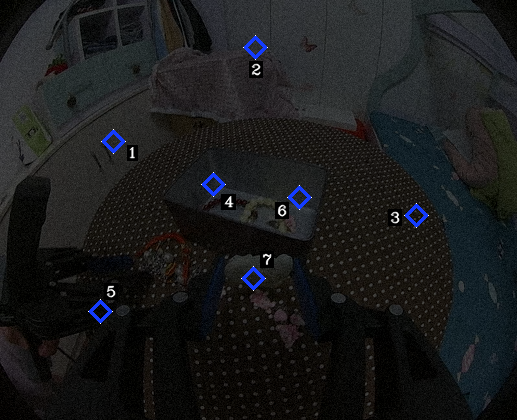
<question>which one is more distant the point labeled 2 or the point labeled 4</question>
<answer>The point labeled 2</answer>
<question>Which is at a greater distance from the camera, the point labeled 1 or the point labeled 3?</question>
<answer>The point labeled 1</answer>
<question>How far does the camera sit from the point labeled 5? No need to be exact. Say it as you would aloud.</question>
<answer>Nine centimetres</answer>
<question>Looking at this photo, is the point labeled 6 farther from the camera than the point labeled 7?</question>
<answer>Yep</answer>
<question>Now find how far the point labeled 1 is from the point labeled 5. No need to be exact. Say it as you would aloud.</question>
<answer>Ninety-four centimetres</answer>
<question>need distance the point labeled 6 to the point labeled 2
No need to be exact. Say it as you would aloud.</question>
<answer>One hundred forty-nine centimetres</answer>
